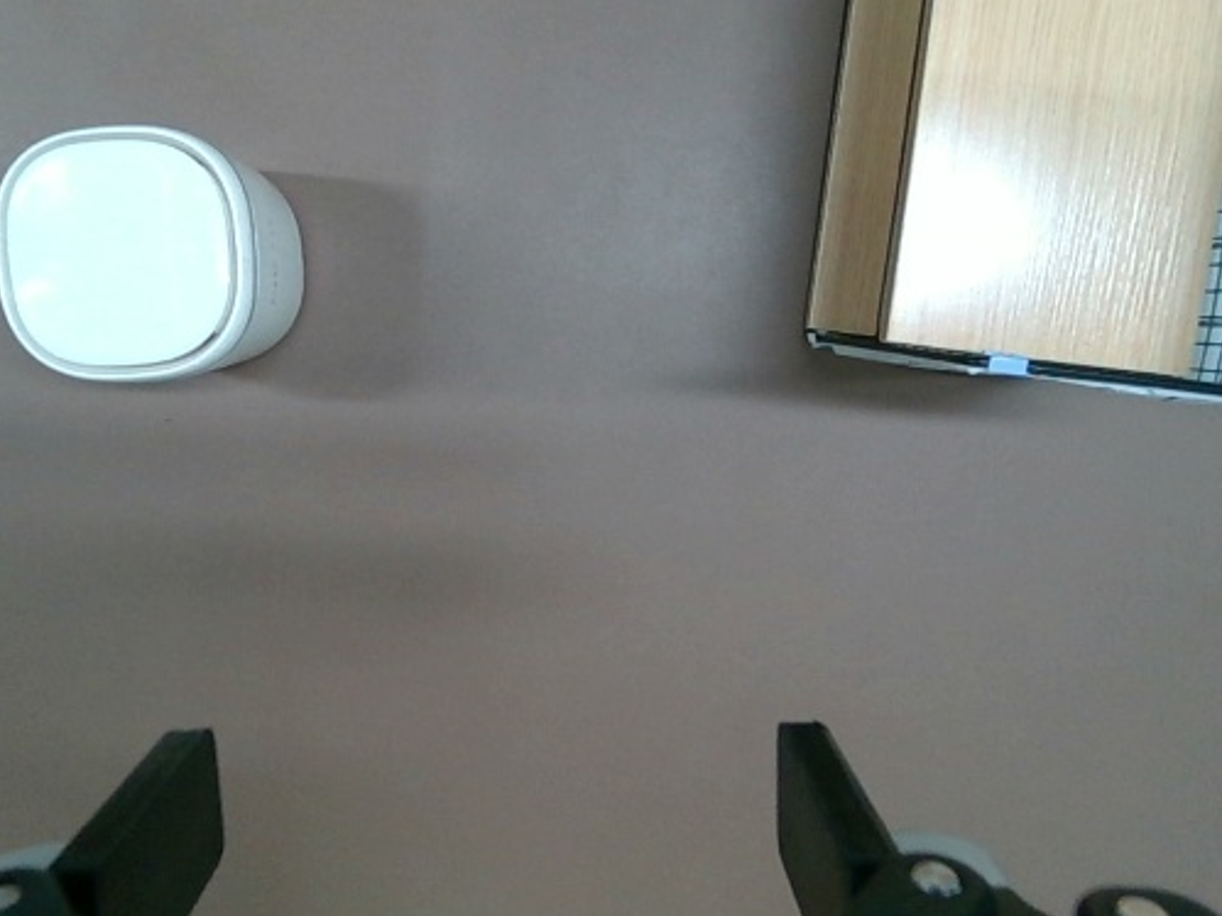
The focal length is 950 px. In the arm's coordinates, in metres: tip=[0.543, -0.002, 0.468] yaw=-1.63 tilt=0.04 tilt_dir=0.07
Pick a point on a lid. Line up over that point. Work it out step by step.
Lid: pixel (118, 229)
Going straight down, the gripper lands at: (560, 407)
Error right in the picture ≈ -0.222 m
Error up in the picture ≈ 0.111 m
Picture right, in the arm's axes = (cos(yaw), sin(yaw)) = (cos(-1.63), sin(-1.63)) = (-0.059, -0.998)
Picture up, in the arm's axes = (-sin(yaw), cos(yaw)) = (0.998, -0.059)
Move = error right × picture right + error up × picture up = -0.222 × (-0.059, -0.998) + 0.111 × (0.998, -0.059) = (0.124, 0.215) m
Goal = tip + move = (0.543, -0.002) + (0.124, 0.215) = (0.667, 0.213) m
Distance to move = √(0.124² + 0.215²) = 0.248 m
Lined up already (within 0.02 m)? 0.248 ≥ 0.02, so no
